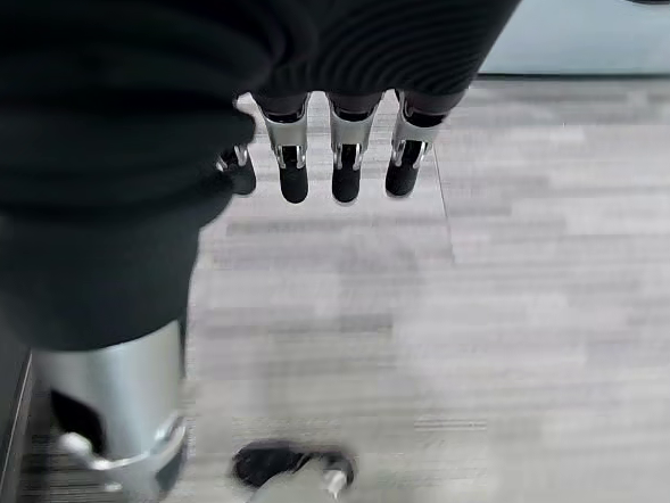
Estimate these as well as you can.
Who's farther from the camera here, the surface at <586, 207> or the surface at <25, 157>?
the surface at <586, 207>
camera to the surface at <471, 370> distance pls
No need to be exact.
0.60 m
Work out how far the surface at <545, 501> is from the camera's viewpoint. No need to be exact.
0.53 m
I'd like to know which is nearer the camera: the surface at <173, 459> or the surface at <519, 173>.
the surface at <173, 459>
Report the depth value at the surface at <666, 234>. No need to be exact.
0.70 m
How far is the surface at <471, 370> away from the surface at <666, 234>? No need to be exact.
0.47 m
